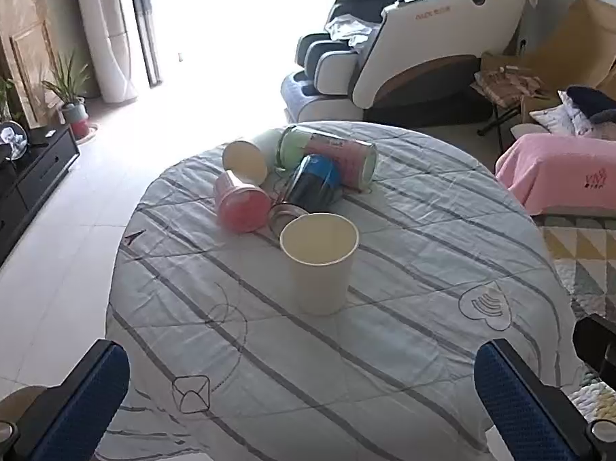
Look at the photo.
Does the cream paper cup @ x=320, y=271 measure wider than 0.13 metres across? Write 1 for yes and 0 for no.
0

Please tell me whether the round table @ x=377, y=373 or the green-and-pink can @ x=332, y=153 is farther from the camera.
The green-and-pink can.

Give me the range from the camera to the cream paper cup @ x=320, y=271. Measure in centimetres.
36.9 centimetres.

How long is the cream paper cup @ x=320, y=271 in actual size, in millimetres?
103 millimetres.

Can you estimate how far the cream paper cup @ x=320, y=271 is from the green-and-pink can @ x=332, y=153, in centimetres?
23.4 centimetres.

